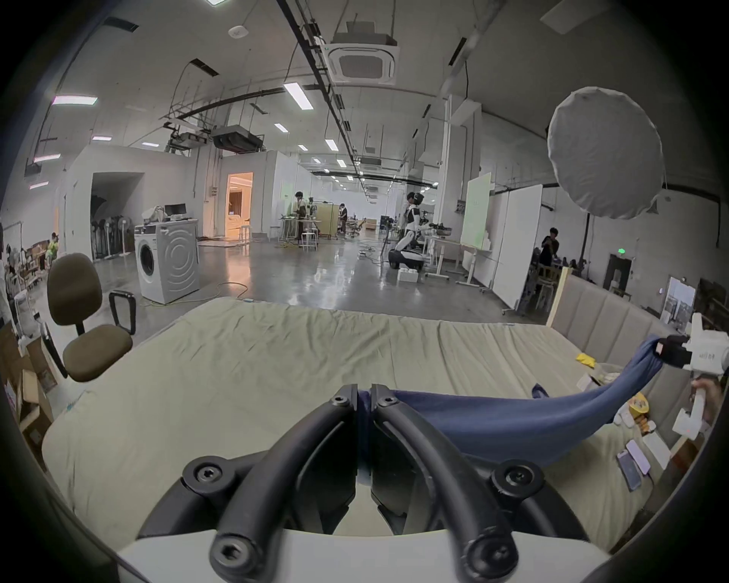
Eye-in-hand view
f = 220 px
> How far does the camera sit from the point at (x=243, y=388), in m?
0.47
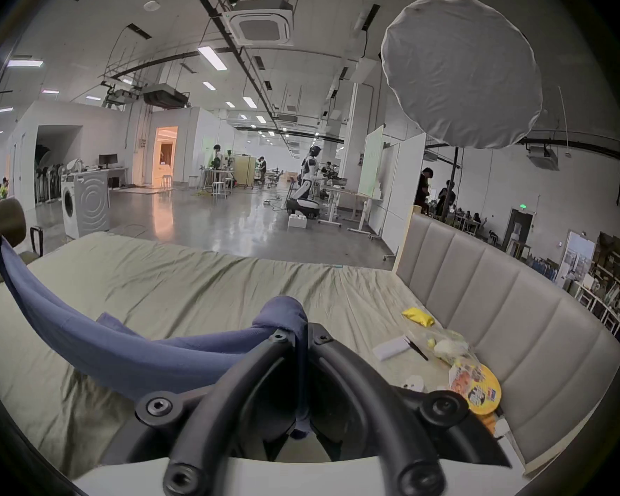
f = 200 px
> How far does the camera sit from the point at (x=240, y=139), in m?
6.34
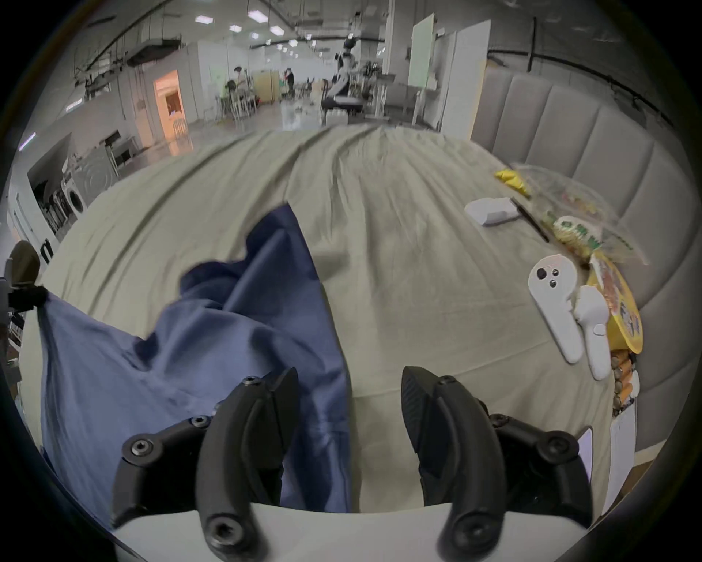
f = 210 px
> How far does the camera sit from the bare green sheet at (x=398, y=246), in m?
0.22
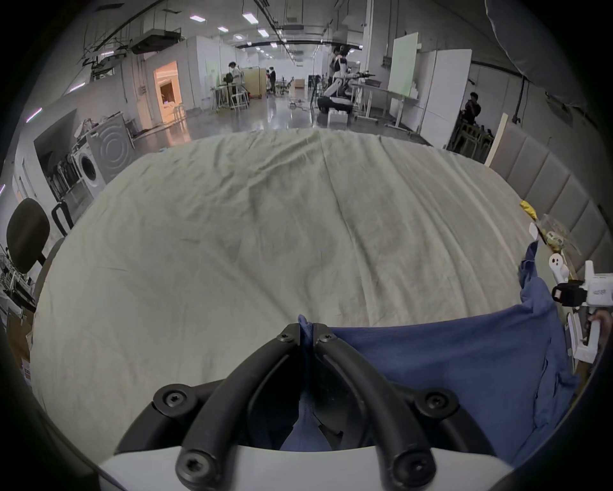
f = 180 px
> How far does the camera sit from the point at (x=327, y=208), in m?
0.31
